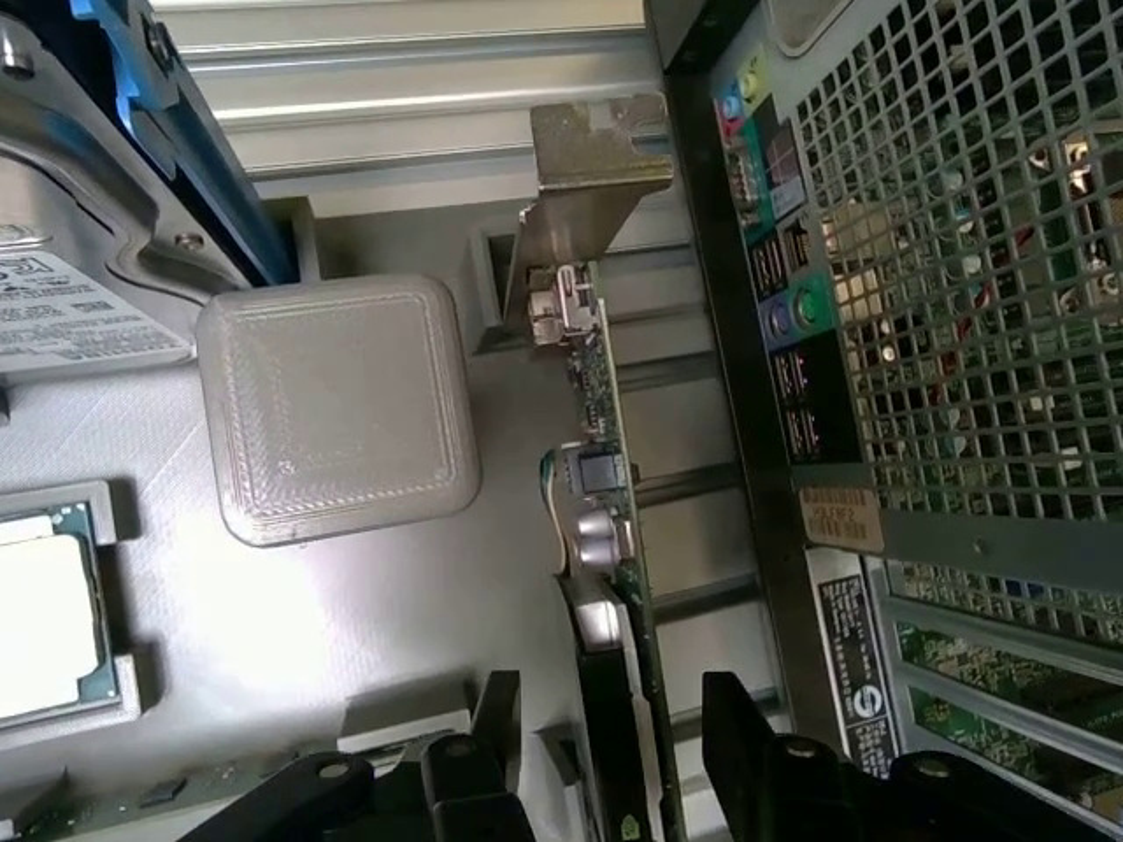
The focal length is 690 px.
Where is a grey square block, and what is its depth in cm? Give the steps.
Position in the image: (343, 404)
Edge pixels: (207, 426), (466, 389)
Size in pixels = √((466 - 207)² + (426 - 389)²) = 262 px
True size ≈ 2.7 cm
Distance from the camera = focal length · true size / size in pixels = 690 · 2.7 / 262 = 7.1 cm
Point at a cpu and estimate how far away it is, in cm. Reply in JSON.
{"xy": [44, 604], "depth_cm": 17.6}
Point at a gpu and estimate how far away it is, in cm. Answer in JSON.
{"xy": [604, 474], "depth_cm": 13.6}
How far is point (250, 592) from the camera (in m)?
0.20
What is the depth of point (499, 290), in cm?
18.5
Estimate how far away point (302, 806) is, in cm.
8.3
